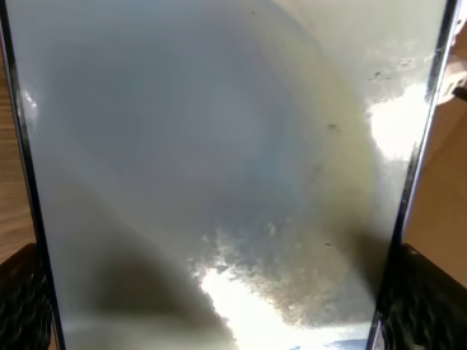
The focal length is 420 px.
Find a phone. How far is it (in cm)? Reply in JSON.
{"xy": [227, 19], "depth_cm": 6.8}
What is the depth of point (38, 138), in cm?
7.5
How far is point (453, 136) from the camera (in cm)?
76.8
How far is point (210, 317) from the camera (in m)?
0.092
